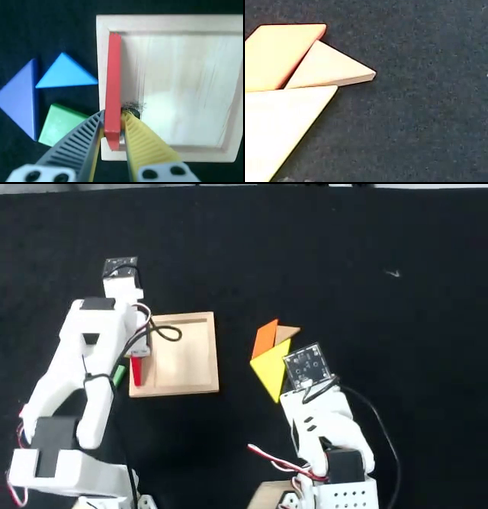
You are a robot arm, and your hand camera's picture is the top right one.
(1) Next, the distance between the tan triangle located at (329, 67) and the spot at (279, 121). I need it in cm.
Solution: 4 cm
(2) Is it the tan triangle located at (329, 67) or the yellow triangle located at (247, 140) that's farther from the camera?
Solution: The tan triangle
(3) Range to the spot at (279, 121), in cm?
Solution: 17 cm
